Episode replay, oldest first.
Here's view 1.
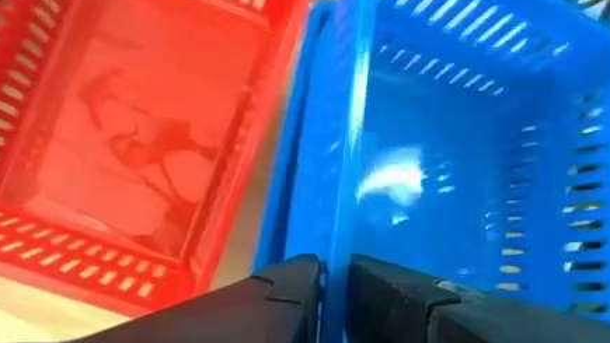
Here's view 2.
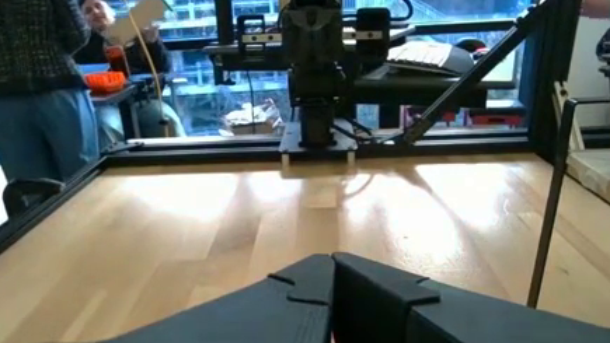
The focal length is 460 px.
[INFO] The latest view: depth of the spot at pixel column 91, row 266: 17 in
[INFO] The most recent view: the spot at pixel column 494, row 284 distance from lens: 16 in
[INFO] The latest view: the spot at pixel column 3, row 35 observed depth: 53 in
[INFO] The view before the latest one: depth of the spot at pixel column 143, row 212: 8 in
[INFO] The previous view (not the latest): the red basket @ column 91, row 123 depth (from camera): 8 in
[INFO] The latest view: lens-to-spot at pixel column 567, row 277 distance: 16 in
